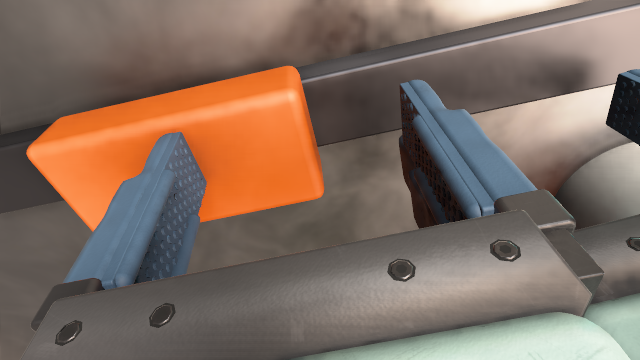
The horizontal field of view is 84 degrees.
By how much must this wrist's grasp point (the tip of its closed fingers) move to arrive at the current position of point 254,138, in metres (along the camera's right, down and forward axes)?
(-0.018, 0.001, -0.001)

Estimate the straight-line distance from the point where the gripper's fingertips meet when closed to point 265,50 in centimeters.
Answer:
5.6

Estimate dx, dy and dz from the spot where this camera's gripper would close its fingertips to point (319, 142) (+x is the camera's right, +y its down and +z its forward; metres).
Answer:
(0.010, -0.002, 0.041)

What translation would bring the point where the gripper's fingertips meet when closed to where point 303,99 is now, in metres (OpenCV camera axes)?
(0.003, -0.017, 0.004)

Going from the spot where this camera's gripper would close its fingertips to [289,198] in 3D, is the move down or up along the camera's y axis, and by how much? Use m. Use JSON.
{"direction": "down", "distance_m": 0.028}

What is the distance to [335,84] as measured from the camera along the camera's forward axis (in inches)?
6.82

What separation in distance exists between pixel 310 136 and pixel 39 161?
0.115 meters

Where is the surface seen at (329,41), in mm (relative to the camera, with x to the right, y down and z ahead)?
(5, -69, 178)

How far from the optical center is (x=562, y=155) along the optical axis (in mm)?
234

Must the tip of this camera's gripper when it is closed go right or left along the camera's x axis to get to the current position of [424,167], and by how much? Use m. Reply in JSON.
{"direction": "right", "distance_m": 0.047}

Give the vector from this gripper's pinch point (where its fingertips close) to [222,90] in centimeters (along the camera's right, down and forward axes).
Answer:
(-3.2, -2.0, 0.2)

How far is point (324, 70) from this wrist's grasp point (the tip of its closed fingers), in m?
0.043

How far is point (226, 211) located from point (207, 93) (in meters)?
0.057

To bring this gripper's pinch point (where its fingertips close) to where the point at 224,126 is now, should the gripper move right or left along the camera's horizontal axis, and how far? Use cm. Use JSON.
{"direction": "left", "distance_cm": 2.9}

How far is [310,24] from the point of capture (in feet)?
0.566

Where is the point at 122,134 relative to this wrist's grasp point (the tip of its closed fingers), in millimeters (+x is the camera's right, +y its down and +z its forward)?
(-71, 0, -6)

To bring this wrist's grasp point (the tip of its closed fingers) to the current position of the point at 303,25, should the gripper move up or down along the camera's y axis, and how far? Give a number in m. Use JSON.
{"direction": "up", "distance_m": 0.056}

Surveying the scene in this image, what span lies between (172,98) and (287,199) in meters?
0.069

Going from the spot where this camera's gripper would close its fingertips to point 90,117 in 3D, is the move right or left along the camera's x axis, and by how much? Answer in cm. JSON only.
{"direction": "left", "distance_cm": 9.4}

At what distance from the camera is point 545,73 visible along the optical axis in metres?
0.178
